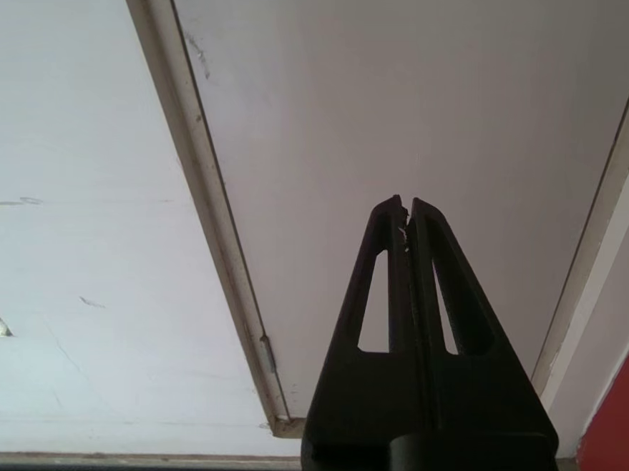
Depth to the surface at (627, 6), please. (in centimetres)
I'd estimate 42.7 centimetres.
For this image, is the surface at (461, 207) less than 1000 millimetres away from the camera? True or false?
True
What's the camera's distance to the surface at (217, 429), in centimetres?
100.2 centimetres.
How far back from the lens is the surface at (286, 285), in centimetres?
Its depth is about 73.5 centimetres.
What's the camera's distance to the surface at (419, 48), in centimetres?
48.0 centimetres.
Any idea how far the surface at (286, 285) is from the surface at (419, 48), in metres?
It's about 0.405 metres.
